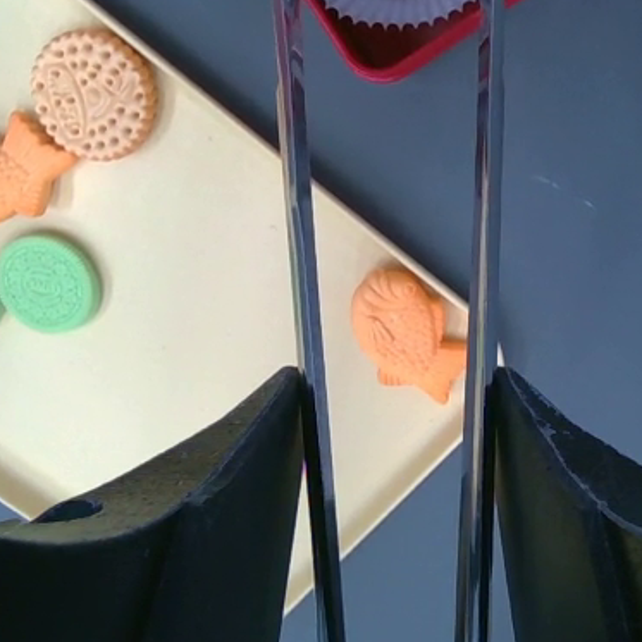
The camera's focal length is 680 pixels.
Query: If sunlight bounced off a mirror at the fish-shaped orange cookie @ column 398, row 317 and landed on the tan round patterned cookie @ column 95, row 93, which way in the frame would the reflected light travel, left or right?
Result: Left
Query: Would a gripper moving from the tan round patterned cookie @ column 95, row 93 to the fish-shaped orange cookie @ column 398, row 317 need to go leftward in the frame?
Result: No
